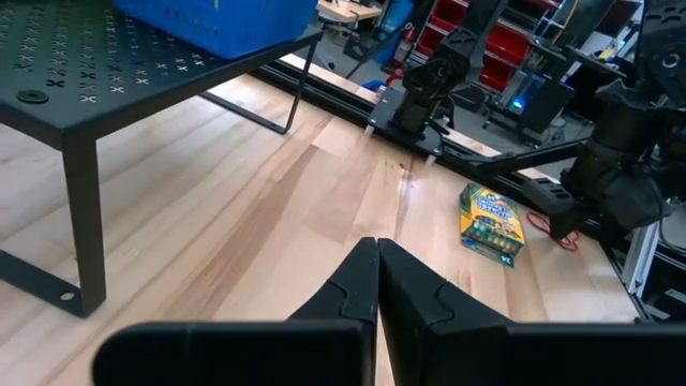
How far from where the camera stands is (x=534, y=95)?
338.6 centimetres

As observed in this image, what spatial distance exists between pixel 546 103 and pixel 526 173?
3.27 m

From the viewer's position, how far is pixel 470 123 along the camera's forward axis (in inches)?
135.04

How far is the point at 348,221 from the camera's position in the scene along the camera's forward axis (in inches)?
14.51

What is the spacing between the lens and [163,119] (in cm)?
39.0

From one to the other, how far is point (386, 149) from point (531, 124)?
3513 millimetres

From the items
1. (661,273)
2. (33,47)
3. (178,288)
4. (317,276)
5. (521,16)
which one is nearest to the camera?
(33,47)

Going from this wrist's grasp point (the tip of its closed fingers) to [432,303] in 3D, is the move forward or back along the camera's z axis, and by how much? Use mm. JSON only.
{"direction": "back", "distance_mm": 45}

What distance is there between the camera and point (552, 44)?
10.904 ft

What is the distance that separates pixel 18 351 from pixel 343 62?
2981 millimetres

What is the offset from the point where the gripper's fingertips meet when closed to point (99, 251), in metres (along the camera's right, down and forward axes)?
(-0.144, 0.011, 0.078)

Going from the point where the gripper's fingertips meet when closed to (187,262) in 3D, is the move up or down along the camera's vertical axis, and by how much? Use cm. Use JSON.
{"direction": "down", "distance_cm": 3.1}

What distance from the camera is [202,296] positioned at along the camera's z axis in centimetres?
24.7

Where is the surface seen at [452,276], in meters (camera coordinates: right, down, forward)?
(0.111, 0.083, 0.361)

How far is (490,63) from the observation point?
3.58m

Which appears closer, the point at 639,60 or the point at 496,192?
the point at 639,60

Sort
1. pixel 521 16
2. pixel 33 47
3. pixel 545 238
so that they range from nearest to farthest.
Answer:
pixel 33 47 < pixel 545 238 < pixel 521 16

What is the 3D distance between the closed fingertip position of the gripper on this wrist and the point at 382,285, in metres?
0.02

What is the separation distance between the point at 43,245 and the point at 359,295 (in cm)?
26.7

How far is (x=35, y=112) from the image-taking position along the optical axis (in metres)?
0.13

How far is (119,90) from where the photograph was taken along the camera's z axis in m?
0.16

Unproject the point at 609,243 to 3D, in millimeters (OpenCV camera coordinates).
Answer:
(417, 76, 544)

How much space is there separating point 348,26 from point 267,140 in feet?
4.68

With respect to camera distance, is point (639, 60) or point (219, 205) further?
point (639, 60)

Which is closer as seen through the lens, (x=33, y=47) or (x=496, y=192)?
(x=33, y=47)

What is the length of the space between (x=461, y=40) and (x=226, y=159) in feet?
1.13

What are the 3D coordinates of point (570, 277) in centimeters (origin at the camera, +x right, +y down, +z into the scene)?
(28.8, 10.4, 44.0)
